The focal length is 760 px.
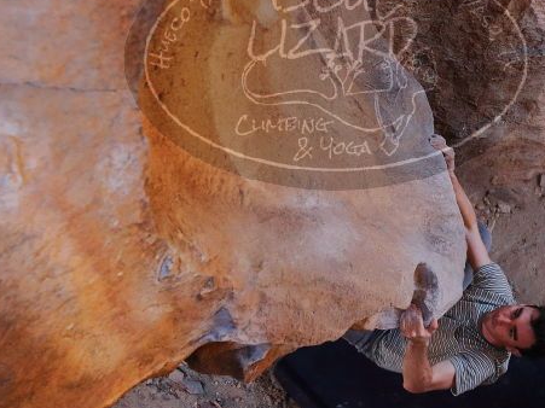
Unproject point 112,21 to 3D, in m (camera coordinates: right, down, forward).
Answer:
(-0.25, -0.29, 1.21)

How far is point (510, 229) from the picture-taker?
293 centimetres

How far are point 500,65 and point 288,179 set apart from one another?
1.01 m

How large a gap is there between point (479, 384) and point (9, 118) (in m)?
1.66

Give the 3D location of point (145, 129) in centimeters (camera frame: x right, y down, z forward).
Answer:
(-22, -13, 132)

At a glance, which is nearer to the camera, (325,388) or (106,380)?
(106,380)

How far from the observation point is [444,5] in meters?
2.19

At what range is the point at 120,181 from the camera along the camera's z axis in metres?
1.26

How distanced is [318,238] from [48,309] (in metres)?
0.67

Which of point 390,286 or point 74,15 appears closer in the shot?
point 74,15

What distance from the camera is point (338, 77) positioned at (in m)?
1.88

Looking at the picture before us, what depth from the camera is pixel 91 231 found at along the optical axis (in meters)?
1.25

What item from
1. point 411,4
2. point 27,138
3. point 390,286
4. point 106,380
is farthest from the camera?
point 411,4

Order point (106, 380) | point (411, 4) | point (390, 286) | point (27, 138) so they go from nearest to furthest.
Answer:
point (27, 138)
point (106, 380)
point (390, 286)
point (411, 4)

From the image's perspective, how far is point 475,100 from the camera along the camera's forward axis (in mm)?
2466

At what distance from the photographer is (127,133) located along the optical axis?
126 cm

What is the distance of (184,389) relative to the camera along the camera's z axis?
8.38ft

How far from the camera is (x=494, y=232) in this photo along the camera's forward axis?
9.63 feet

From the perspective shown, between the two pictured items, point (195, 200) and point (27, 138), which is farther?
point (195, 200)

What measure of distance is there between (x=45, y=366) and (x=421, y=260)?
1.00 m

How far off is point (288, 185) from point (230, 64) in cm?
33

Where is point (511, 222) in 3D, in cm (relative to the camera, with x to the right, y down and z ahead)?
(95, 8, 294)

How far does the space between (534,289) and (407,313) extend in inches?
44.6
